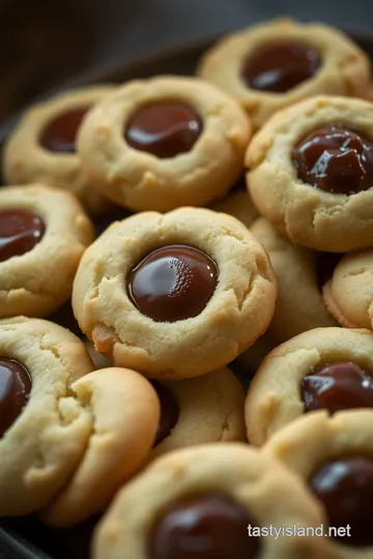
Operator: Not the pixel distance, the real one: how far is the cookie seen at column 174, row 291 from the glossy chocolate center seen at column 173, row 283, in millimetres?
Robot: Roughly 2 millimetres.
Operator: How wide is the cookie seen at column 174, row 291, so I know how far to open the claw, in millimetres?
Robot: Roughly 49 millimetres.
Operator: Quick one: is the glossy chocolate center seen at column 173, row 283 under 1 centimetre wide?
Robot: No.
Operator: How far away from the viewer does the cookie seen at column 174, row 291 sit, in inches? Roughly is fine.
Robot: Roughly 10 inches.
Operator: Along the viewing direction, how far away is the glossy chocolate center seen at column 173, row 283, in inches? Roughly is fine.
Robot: Roughly 10 inches.
